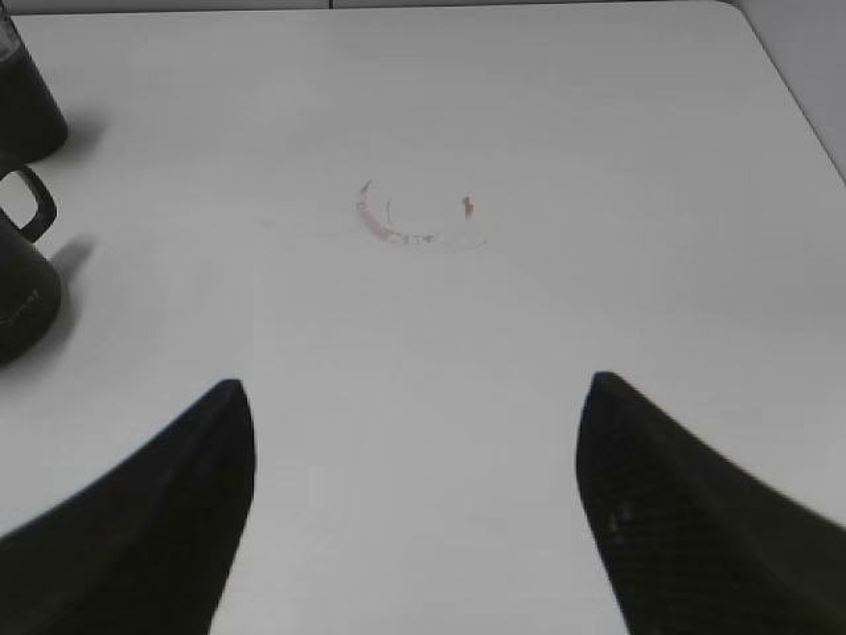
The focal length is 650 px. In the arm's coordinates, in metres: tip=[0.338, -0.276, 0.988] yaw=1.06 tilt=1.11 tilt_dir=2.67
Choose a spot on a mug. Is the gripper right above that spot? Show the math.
Mug: pixel (31, 287)
Spot straight below the gripper: below the picture
Error right in the picture ≈ -0.229 m
Error up in the picture ≈ 0.186 m
Picture right, in the arm's axes = (cos(yaw), sin(yaw)) = (cos(1.06), sin(1.06)) = (0.489, 0.872)
Picture up, in the arm's axes = (-sin(yaw), cos(yaw)) = (-0.872, 0.489)
Move = error right × picture right + error up × picture up = -0.229 × (0.489, 0.872) + 0.186 × (-0.872, 0.489) = (-0.274, -0.109) m
Goal = tip + move = (0.338, -0.276) + (-0.274, -0.109) = (0.064, -0.385) m
Distance to move = √((-0.274)² + (-0.109)²) = 0.295 m
Lined up (within 0.02 m)? 0.295 ≥ 0.02, so no
